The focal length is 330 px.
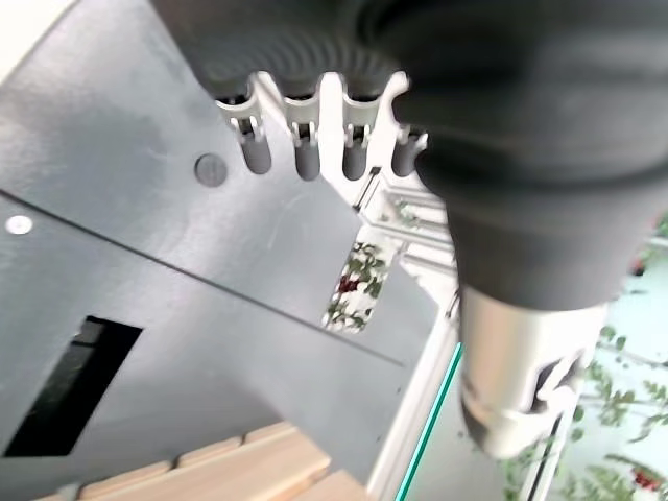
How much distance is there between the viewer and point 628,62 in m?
0.041

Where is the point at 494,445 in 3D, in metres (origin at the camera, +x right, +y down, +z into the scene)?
(0.045, 0.052, 0.097)

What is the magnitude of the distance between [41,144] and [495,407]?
306mm

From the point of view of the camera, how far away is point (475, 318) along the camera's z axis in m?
0.080

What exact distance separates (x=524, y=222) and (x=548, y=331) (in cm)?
2.8

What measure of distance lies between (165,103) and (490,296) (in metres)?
0.306

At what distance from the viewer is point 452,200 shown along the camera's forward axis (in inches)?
2.58

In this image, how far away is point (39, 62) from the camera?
214 mm

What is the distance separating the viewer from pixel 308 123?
0.144 m

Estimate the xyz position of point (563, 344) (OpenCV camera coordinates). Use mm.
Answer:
(49, 17, 72)

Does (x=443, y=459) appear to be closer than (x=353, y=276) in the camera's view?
No

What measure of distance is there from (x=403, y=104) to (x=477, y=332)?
2.17 inches

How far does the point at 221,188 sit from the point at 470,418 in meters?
0.301

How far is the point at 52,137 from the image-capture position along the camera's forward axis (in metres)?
0.227

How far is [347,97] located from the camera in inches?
4.95

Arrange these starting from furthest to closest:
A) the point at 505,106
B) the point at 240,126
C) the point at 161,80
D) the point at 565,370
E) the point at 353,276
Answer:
the point at 353,276
the point at 161,80
the point at 240,126
the point at 565,370
the point at 505,106

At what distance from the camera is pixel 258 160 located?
0.148 m

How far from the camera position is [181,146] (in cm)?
28.9

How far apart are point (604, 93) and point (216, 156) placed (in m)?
0.321

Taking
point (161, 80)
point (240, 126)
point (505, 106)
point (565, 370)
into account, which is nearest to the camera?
point (505, 106)

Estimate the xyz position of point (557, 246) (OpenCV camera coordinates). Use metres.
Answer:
(0.039, -0.004, 0.059)

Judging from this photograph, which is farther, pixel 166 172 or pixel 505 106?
pixel 166 172

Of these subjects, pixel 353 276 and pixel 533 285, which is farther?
pixel 353 276
